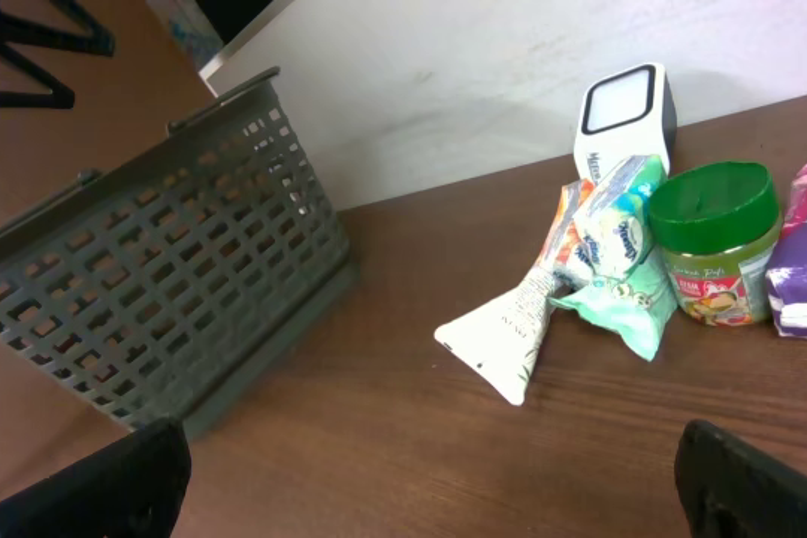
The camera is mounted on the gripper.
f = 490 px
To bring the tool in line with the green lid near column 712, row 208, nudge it right.
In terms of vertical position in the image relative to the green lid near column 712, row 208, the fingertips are further down.
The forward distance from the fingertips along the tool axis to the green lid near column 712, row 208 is 18.8 cm.
